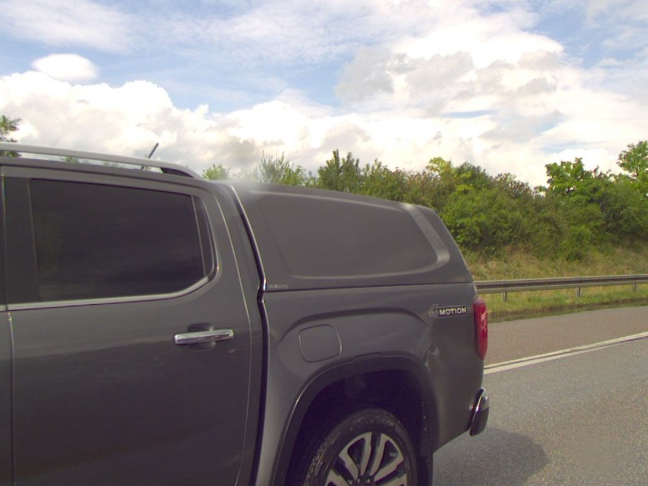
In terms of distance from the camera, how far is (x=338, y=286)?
299 cm

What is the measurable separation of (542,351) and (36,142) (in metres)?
8.81

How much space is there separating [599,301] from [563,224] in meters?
15.4

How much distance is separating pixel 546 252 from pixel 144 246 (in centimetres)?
3124

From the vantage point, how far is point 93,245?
2.27 meters

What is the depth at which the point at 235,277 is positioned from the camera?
2604 mm

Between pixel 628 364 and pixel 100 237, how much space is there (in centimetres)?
805

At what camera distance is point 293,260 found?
286 cm

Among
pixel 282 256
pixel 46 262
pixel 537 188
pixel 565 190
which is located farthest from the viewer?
pixel 565 190

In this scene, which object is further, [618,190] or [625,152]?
[625,152]

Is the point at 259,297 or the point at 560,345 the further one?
the point at 560,345

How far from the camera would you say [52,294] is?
2.14m

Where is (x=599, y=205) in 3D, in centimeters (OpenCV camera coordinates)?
(1557, -202, 3709)

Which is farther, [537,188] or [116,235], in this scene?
[537,188]

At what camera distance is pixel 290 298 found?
9.07ft

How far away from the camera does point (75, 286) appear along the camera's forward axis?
2184 millimetres

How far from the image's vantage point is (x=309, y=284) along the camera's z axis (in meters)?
2.89

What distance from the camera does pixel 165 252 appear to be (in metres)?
2.50

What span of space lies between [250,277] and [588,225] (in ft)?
109

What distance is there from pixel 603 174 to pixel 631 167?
8.44 meters

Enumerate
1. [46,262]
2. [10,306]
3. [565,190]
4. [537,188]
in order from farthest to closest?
[565,190]
[537,188]
[46,262]
[10,306]

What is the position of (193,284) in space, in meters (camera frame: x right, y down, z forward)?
(-0.54, 0.17, 2.67)

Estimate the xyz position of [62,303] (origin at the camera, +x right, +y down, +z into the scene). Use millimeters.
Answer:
(-864, 192, 2126)
